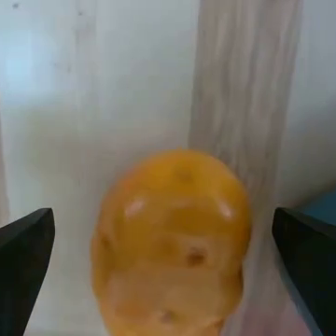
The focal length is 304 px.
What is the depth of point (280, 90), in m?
0.142
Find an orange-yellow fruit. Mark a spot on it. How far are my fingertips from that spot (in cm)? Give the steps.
Where the fingertips would meet: at (164, 224), depth ≈ 11.0 cm
Orange-yellow fruit: at (173, 237), depth ≈ 10.0 cm
Forward = object depth - fingertip depth = 10.0 - 11.0 = -1.0 cm
Right of the fingertips ≈ 0.2 cm
Down from the fingertips ≈ 0.3 cm
Straight-line distance = √(forward² + right² + down²) = √((-1.0)² + 0.2² + 0.3²) = 1.1 cm
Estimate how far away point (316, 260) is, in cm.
8.5
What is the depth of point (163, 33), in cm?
13.2
